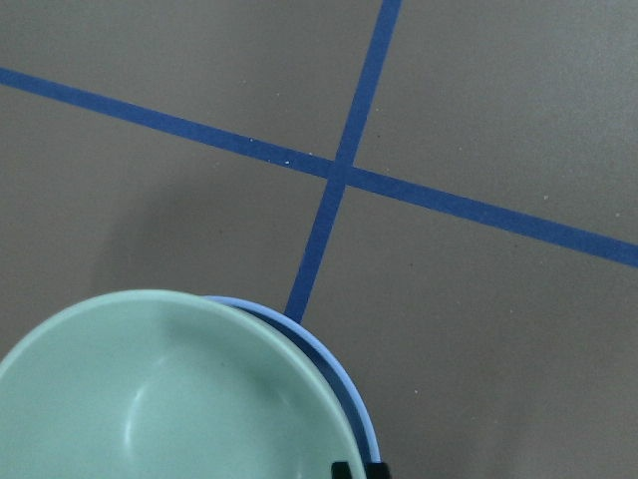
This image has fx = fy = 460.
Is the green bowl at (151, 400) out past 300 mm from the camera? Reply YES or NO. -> NO
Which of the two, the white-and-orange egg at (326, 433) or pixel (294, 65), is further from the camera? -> white-and-orange egg not visible
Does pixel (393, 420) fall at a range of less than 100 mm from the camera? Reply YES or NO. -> NO
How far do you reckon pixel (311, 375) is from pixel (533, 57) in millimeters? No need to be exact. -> 183
